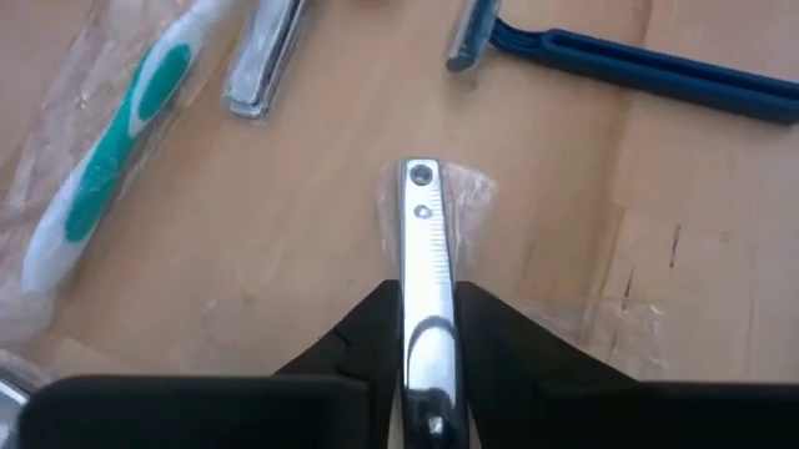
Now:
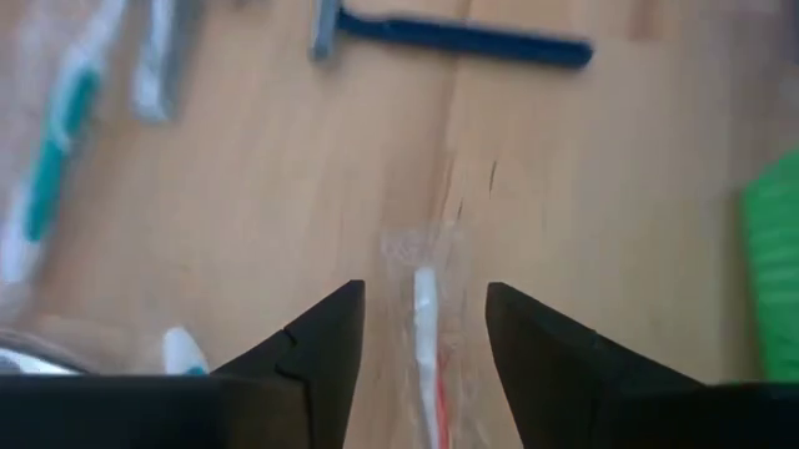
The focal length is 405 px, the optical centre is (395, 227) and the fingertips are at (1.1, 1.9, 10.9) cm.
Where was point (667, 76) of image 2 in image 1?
out of view
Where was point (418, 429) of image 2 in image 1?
out of view
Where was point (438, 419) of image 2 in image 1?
out of view
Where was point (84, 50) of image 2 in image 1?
[185, 24]
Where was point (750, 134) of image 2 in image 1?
out of view
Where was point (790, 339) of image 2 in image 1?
out of view
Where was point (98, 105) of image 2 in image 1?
[185, 88]
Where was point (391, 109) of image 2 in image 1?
[541, 142]
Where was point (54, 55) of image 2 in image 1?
[151, 29]
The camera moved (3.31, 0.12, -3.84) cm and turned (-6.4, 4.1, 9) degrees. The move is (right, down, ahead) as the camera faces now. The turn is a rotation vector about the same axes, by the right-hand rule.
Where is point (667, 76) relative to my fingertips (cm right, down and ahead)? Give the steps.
Same point in image 1: out of view, so can't triangulate
Estimated depth ≈ 16.8 cm
Right of the camera = (x - centre x) · depth / focal length = (667 - 395) · 16.8 / 405 = 11.3 cm
Down from the camera = (y - centre y) · depth / focal length = (76 - 227) · 16.8 / 405 = -6.3 cm
Offset = (right, down, depth) - fingertips = (11.3, -6.3, 16.8) - (1.1, 1.9, 10.9) = (10.2, -8.2, 5.9) cm
Would closing now pinch that exact spot? no
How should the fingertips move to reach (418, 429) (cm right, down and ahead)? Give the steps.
Same point in image 1: out of view, so can't triangulate
Estimated depth ≈ 13.7 cm
Right of the camera = (x - centre x) · depth / focal length = (418 - 395) · 13.7 / 405 = 0.8 cm
Down from the camera = (y - centre y) · depth / focal length = (429 - 227) · 13.7 / 405 = 6.8 cm
Offset = (right, down, depth) - fingertips = (0.8, 6.8, 13.7) - (1.1, 1.9, 10.9) = (-0.3, 4.9, 2.8) cm
Would closing now pinch that exact spot? no
